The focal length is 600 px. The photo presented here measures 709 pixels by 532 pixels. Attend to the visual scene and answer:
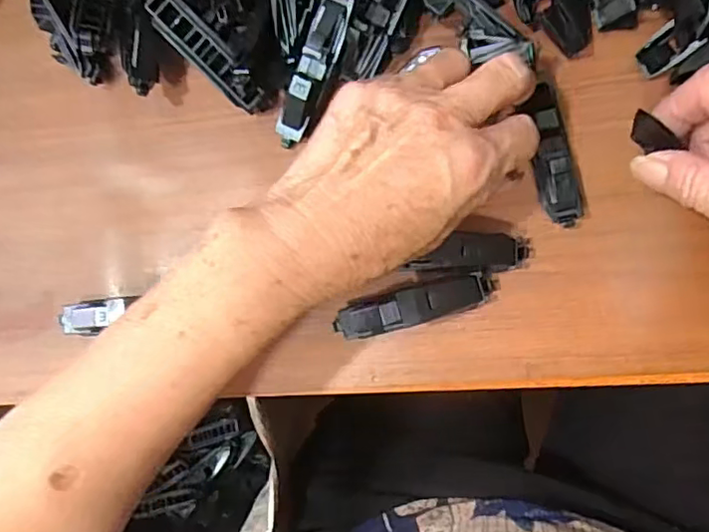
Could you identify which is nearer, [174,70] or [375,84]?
[375,84]

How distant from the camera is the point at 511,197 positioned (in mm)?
310

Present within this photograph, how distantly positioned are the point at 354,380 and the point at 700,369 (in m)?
0.170

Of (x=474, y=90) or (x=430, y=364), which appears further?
(x=430, y=364)

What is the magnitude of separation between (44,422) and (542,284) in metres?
0.232

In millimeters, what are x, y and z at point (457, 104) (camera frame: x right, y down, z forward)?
(42, -67, 246)

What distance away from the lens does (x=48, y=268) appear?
0.346 m

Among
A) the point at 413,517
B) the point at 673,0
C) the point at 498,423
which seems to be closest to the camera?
the point at 673,0

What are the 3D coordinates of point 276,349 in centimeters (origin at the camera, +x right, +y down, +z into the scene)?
(-4.2, 4.5, 32.1)

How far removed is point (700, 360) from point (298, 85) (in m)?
0.240

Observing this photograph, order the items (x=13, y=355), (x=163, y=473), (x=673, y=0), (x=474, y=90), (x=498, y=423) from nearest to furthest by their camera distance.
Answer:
1. (x=474, y=90)
2. (x=673, y=0)
3. (x=13, y=355)
4. (x=498, y=423)
5. (x=163, y=473)

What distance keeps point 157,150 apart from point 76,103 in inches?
2.30

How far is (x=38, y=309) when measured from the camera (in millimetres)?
346

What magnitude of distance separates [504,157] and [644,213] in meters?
0.096

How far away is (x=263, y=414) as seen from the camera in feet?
1.338

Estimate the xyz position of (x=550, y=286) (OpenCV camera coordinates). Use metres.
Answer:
(0.100, 0.010, 0.305)

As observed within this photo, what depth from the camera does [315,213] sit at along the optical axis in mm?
240

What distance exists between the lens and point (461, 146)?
9.39 inches

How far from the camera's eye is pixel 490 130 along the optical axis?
25.0 cm

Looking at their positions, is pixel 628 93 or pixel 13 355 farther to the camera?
pixel 13 355

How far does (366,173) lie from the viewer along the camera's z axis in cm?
24.3

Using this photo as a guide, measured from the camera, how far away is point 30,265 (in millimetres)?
348

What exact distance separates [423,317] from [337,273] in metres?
0.067
